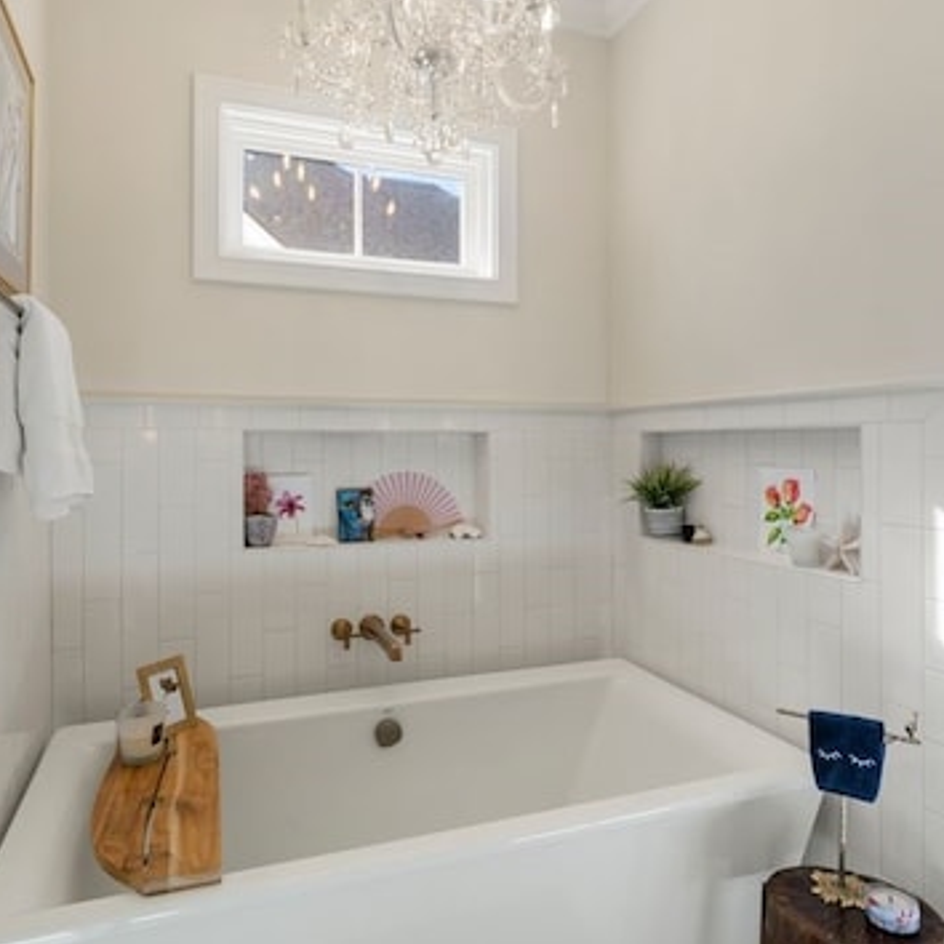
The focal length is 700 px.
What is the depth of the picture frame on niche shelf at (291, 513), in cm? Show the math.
Opposite edges: (289, 472), (297, 543)
Physical size: about 23.3 cm
Size in the image = sqrt((297 - 289)^2 + (543 - 472)^2) = 71 px
Depth = focal length * physical size / size in the image = 700 * 23.3 / 71 = 229.7 cm
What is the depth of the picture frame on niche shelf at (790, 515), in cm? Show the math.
Opposite edges: (786, 468), (786, 553)
Physical size: about 23.4 cm
Size in the image = 553 - 468 = 85 px
Depth = focal length * physical size / size in the image = 700 * 23.4 / 85 = 192.7 cm
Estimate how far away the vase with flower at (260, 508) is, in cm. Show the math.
Opposite edges: (260, 470), (259, 548)
Physical size: about 24.6 cm
Size in the image = sqrt((260 - 259)^2 + (548 - 470)^2) = 78 px
Depth = focal length * physical size / size in the image = 700 * 24.6 / 78 = 220.8 cm
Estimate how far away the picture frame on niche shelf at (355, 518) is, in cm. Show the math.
Opposite edges: (355, 487), (355, 542)
Physical size: about 18.5 cm
Size in the image = 542 - 487 = 55 px
Depth = focal length * physical size / size in the image = 700 * 18.5 / 55 = 235.5 cm
